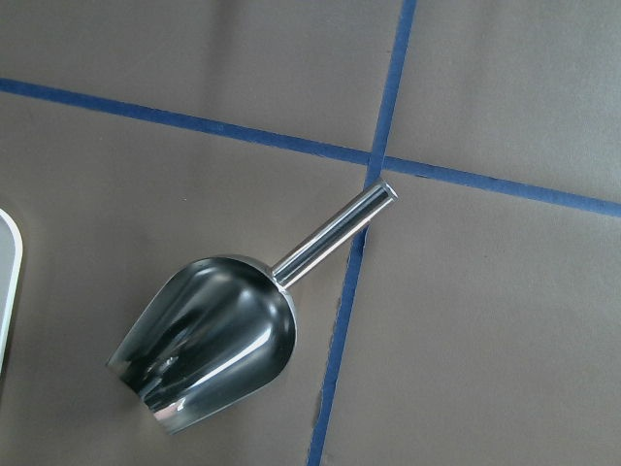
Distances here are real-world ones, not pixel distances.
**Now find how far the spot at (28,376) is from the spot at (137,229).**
139 mm

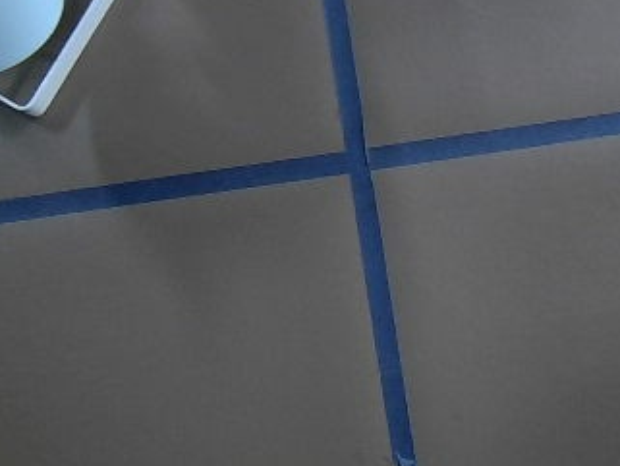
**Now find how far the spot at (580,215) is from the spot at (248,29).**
166 mm

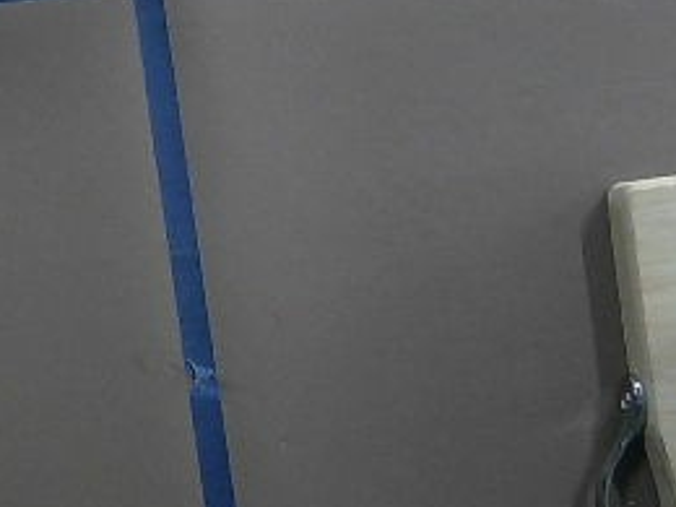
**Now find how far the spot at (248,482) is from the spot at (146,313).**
64 mm

